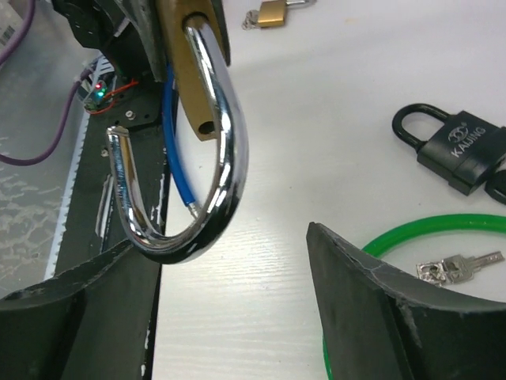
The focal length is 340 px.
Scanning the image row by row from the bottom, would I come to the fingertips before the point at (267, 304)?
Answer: No
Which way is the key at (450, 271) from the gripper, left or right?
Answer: Right
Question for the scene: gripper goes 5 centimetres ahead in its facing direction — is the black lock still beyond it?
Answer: Yes
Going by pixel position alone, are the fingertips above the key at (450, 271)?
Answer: Yes
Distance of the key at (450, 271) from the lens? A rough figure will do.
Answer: 24 centimetres
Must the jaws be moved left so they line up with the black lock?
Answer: No
